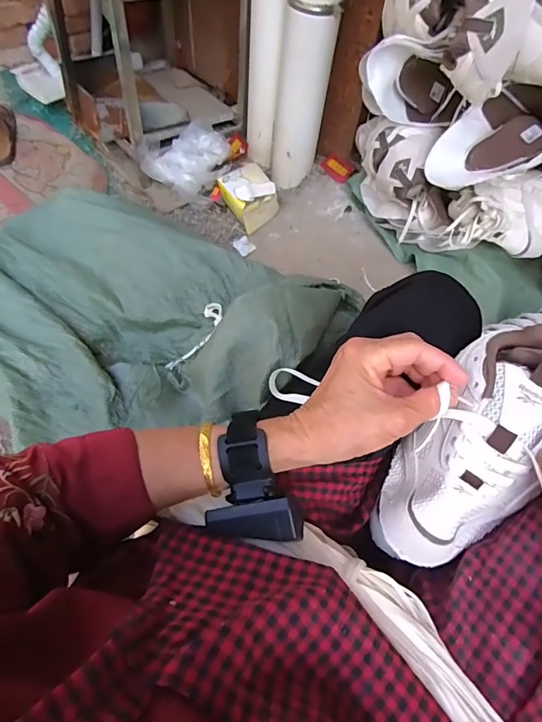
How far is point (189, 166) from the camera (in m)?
1.05
